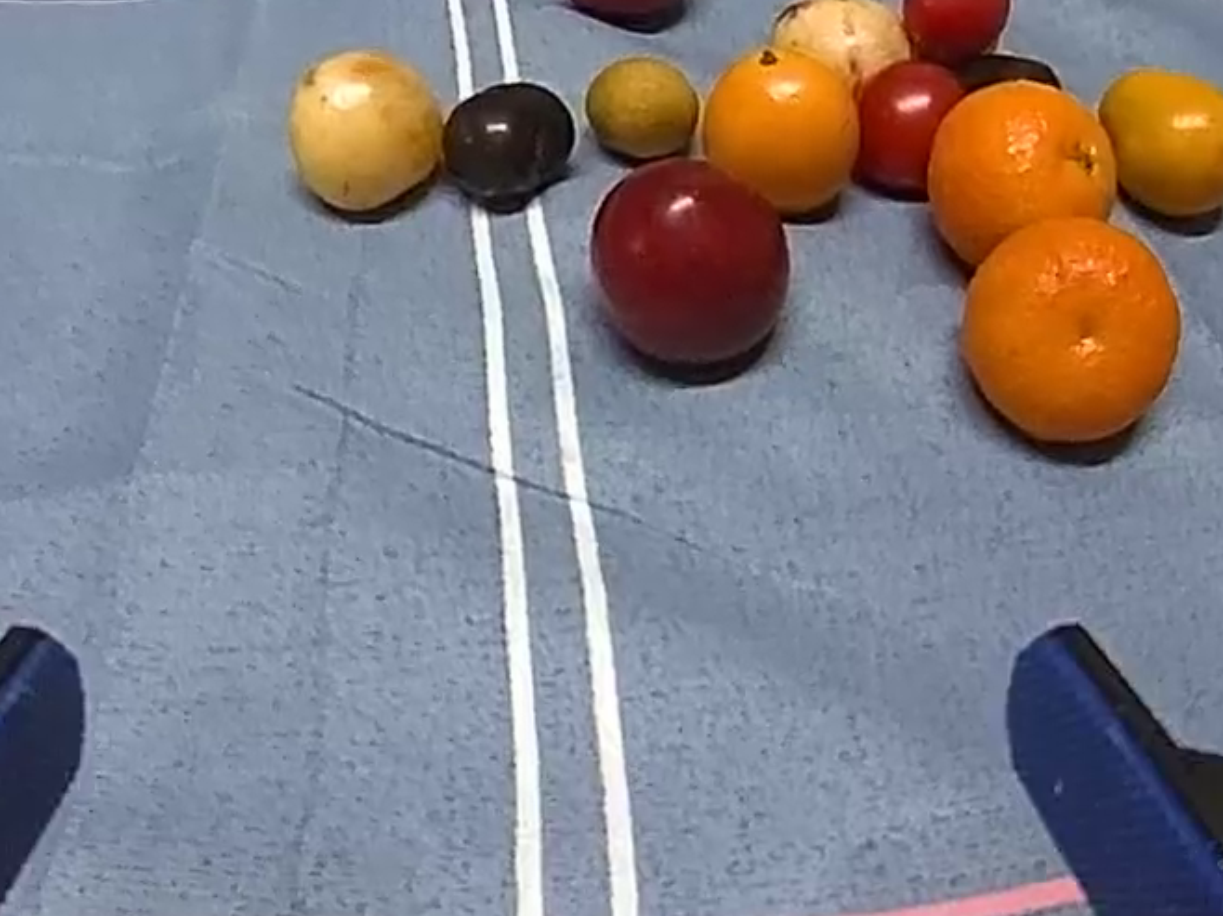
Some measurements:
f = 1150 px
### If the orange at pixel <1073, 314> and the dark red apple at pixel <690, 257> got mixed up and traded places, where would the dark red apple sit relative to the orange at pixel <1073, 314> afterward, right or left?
Right.

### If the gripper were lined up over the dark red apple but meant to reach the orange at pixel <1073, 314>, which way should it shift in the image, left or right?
Right.

